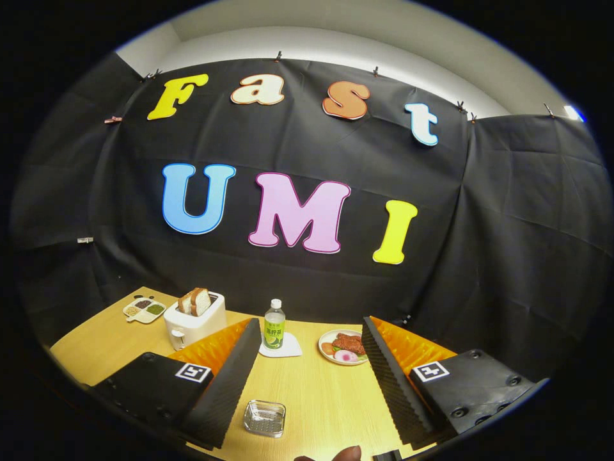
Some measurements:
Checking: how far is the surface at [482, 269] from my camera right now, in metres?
The range from the camera to the surface at [482, 269] is 0.693 m.
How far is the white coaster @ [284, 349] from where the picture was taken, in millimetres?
The distance from the camera to the white coaster @ [284, 349] is 570 mm.
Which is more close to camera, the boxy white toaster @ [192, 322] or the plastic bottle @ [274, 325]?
For the boxy white toaster @ [192, 322] versus the plastic bottle @ [274, 325], closer to the camera is the boxy white toaster.
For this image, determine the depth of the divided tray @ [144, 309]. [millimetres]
The z-distance from the camera to the divided tray @ [144, 309] is 591 mm.
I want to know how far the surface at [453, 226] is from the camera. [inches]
The surface at [453, 226] has a depth from the camera of 32.7 in.
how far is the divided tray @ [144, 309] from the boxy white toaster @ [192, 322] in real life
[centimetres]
The real-world distance between the boxy white toaster @ [192, 322] and the divided tray @ [144, 309] is approximately 40.4 cm.
